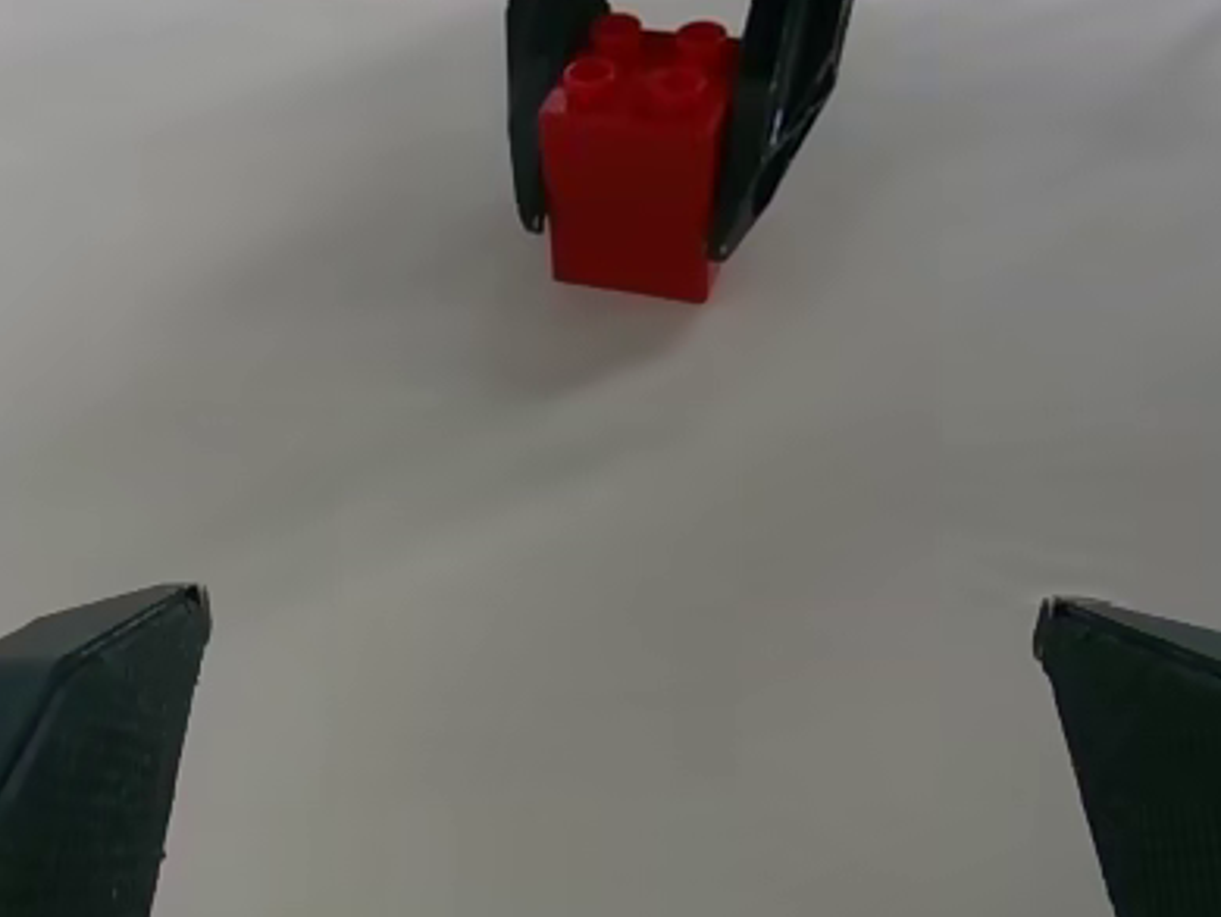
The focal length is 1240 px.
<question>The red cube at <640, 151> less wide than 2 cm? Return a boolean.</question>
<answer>False</answer>
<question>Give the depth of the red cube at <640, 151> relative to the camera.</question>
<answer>22.1 cm</answer>
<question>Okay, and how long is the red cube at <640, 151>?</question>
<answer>4.9 cm</answer>
